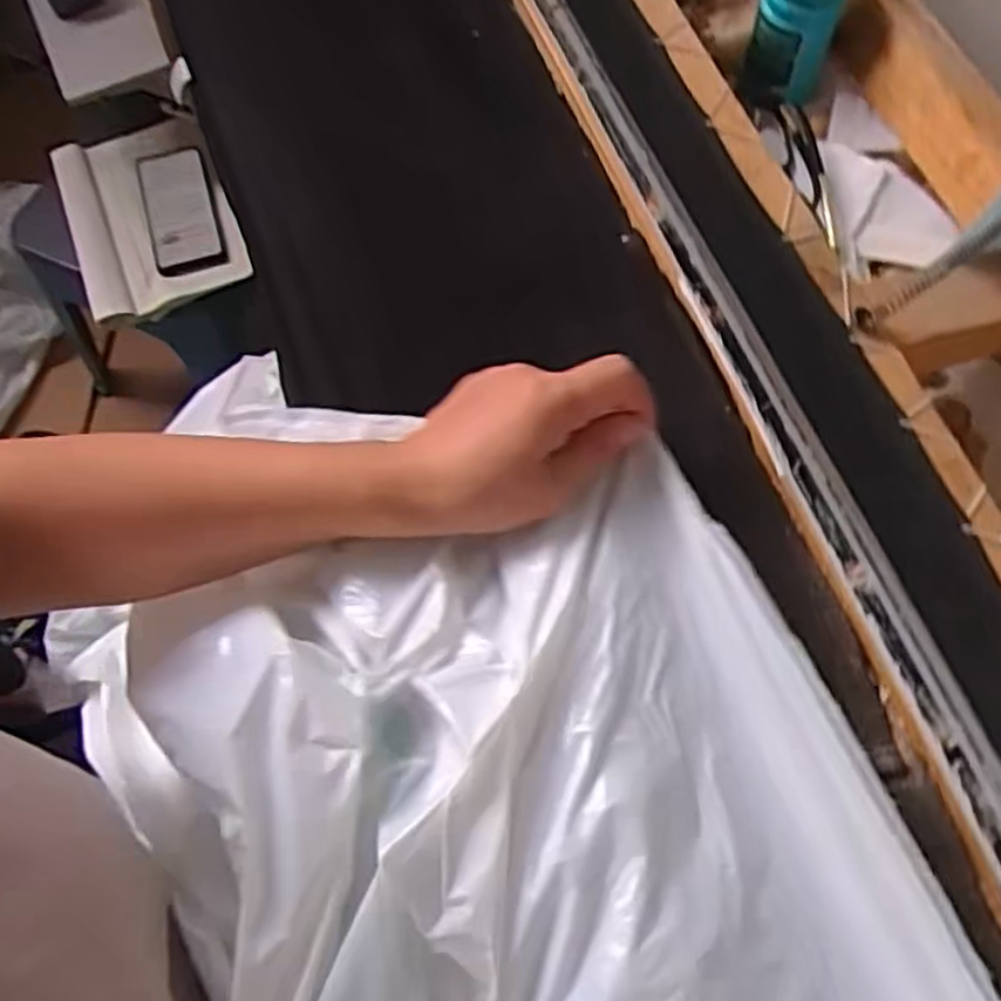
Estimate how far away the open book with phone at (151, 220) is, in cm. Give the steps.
Edge pixels: (131, 133), (179, 306)
Physical size across the view ≈ 19.4 cm
Size in pixels = √((179 - 131)² + (306 - 133)²) = 180 px
Focal length ≈ 880 px
Distance from the camera = focal length · physical size / size in pixels = 880 · 19.4 / 180 = 94.8 cm
